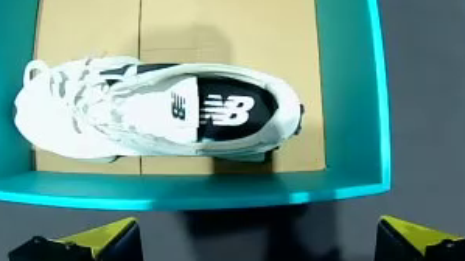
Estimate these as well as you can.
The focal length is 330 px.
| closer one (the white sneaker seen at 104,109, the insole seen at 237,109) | The white sneaker. |
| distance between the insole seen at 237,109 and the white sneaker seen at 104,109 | 4.9 in. |
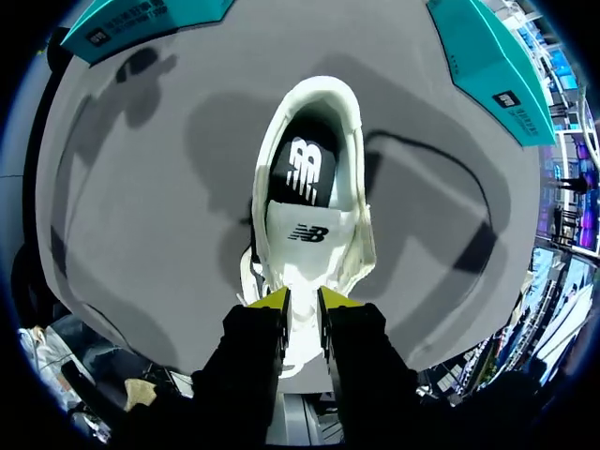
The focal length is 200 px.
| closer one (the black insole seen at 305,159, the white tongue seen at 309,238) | The white tongue. |
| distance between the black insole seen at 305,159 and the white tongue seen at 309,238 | 3.1 in. |
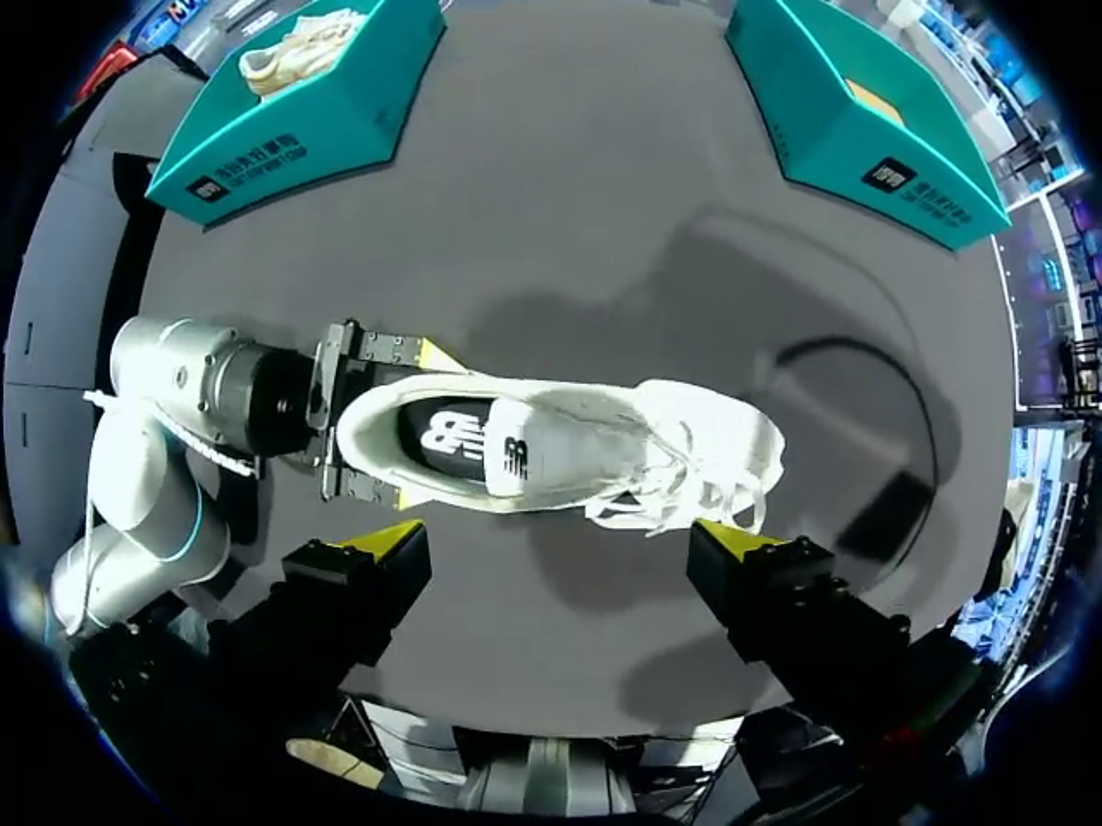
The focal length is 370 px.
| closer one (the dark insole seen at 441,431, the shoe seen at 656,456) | The shoe. |
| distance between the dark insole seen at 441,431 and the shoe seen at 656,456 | 5.6 in. |
